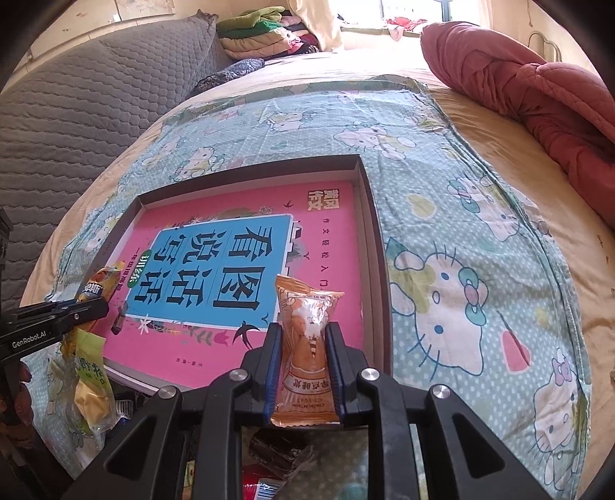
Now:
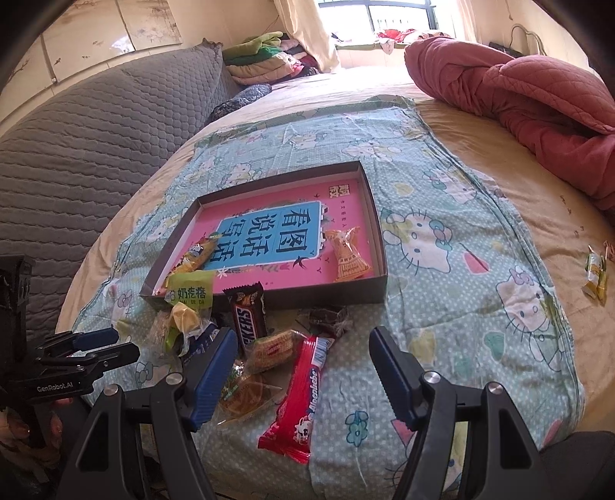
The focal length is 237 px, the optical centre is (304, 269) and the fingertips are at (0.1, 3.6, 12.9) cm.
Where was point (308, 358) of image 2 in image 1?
out of view
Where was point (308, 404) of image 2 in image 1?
out of view
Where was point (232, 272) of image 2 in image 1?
[154, 328]
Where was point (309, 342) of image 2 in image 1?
[249, 484]
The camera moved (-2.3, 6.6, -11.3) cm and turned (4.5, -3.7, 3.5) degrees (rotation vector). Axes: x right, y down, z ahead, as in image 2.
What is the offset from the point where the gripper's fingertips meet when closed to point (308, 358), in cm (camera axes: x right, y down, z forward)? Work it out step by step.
Match in image 1: out of view, so can't triangulate
Depth by eye ≈ 17.2 cm
Right of the camera ≈ 0.3 cm
Down from the camera ≈ 6.8 cm
Offset = (right, down, depth) − fingertips = (0.3, 6.8, 17.2) − (0.1, 3.6, 12.9) = (0.2, 3.2, 4.3) cm
Is that point where the fingertips would close? no
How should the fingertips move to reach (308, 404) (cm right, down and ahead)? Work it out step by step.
Match in image 1: out of view, so can't triangulate
Depth by eye ≈ 15.0 cm
Right of the camera ≈ 0.3 cm
Down from the camera ≈ 9.6 cm
Offset = (right, down, depth) − fingertips = (0.3, 9.6, 15.0) − (0.1, 3.6, 12.9) = (0.2, 6.0, 2.1) cm
Is that point where the fingertips would close? no
